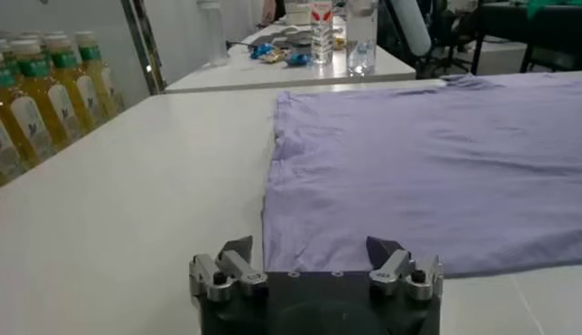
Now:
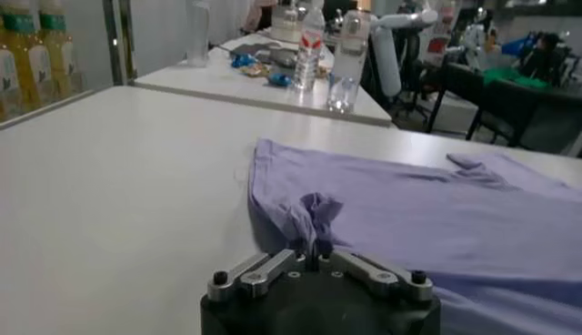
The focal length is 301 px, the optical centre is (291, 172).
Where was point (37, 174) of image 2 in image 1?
[99, 175]
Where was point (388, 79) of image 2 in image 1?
[415, 37]
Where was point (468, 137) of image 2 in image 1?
hidden
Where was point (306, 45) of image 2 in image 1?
[318, 19]
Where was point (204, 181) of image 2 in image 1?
[236, 157]
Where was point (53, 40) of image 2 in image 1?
[93, 69]
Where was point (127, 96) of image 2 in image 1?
[161, 103]
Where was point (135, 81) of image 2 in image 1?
[167, 89]
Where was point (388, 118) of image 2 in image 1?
[412, 71]
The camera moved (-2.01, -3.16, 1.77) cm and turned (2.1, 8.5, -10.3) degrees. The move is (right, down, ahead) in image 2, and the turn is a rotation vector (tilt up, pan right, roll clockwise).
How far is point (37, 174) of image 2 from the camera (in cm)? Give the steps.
Same point in image 1: (99, 175)
Lens distortion: small
Without the rotation = (99, 175) rotated by (-2.1, -8.5, 10.3) degrees = (32, 144)
Shift in y = 144 - 174 = -30 px
Pixels from centre = 144 - 172 = -28 px
Depth = (focal length × move down - pixels from centre × move ahead) / shift = (301 × (-3.16) - (-28) × 1.77) / (-30) = (-951.16 - (-49.56)) / (-30) = -901.6 / (-30) = 30.1 cm
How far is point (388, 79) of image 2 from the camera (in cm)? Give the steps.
Same point in image 1: (415, 37)
Lens distortion: small
Without the rotation = (415, 37) rotated by (-2.1, -8.5, 10.3) degrees = (384, 75)
Shift in x = 384 - 388 = -4 px, too small to triangulate
Estimated depth ≈ 220.0 cm
